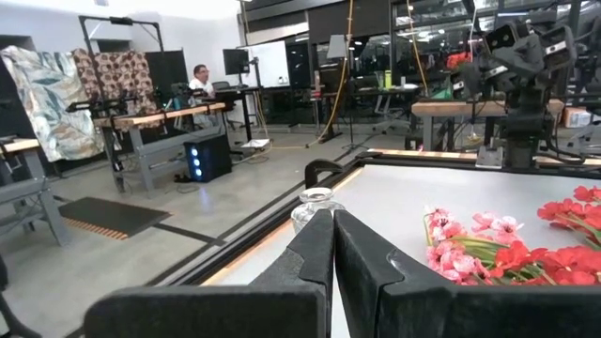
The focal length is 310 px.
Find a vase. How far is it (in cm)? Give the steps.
Pixel: (315, 197)
Endpoints: (291, 216), (332, 195)
Apparent span = √((332 − 291)² + (216 − 195)²) = 46 px
Actual span ≈ 6.1 cm
Distance from the camera = focal length × actual span / apparent span = 310 × 6.1 / 46 = 41.1 cm
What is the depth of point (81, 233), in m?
2.697
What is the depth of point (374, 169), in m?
0.776
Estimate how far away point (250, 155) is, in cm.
454.6
